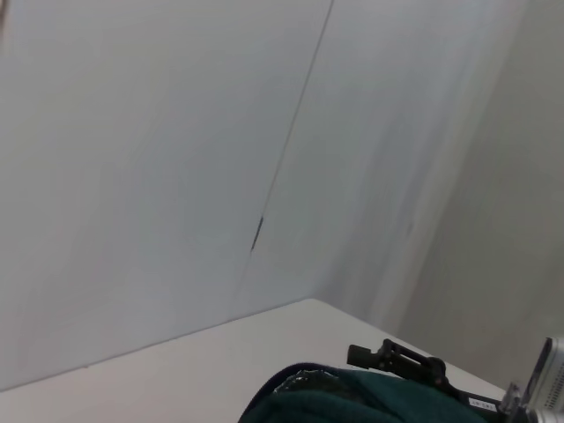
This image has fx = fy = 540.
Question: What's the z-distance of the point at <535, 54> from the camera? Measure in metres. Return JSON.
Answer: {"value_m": 1.546}

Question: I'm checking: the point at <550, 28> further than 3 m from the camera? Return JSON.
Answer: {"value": false}

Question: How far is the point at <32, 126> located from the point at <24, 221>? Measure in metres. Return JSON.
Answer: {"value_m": 0.069}

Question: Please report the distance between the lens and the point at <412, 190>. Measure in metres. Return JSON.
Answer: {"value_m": 1.226}

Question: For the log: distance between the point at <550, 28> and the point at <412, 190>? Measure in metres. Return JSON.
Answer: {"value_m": 0.726}

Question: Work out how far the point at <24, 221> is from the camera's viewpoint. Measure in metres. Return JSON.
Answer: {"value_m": 0.378}

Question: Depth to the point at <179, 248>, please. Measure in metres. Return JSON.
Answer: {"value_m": 0.544}

